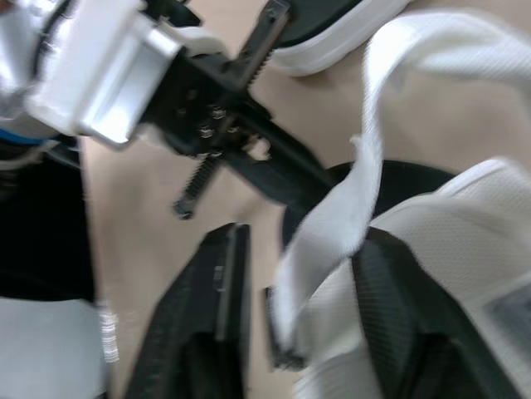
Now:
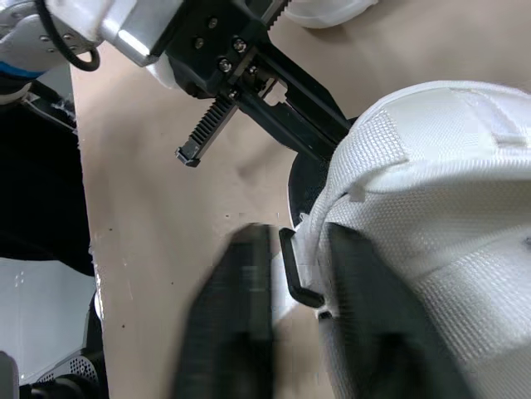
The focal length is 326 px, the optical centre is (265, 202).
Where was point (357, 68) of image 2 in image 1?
[340, 111]
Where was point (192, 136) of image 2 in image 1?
[187, 191]
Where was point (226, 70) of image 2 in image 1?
[207, 136]
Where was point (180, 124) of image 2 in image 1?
[179, 172]
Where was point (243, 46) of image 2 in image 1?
[223, 112]
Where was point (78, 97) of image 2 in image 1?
[86, 150]
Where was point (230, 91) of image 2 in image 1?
[213, 152]
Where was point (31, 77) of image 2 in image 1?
[40, 142]
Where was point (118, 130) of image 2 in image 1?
[122, 181]
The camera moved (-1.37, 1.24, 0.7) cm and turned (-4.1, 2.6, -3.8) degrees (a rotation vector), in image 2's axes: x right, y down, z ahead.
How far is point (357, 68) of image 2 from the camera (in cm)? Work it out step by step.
Match in image 1: (340, 111)
Lens distortion: small
Corrected for the turn = (340, 111) rotated by (4.1, -2.6, 3.8) degrees = (333, 91)
Parallax in x = 333 − 357 = -24 px
Pixels from centre = 333 − 265 = 68 px
Depth = (focal length × move right − pixels from centre × move ahead) ÷ parallax = (326 × (-1.37) − 68 × 0.7) ÷ (-24) = (-446.62 − 47.6) ÷ (-24) = -494.22 ÷ (-24) = 20.6 cm
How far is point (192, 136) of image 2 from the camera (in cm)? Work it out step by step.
Match in image 1: (187, 191)
Lens distortion: small
Corrected for the turn = (187, 191) rotated by (4.1, -2.6, 3.8) degrees = (172, 162)
Parallax in y = 162 − 136 = 26 px
Pixels from centre = 162 − 202 = -40 px
Depth = (focal length × move down − pixels from centre × move ahead) ÷ parallax = (326 × 1.24 − (-40) × 0.7) ÷ 26 = (404.24 − (-28)) ÷ 26 = 432.24 ÷ 26 = 16.6 cm
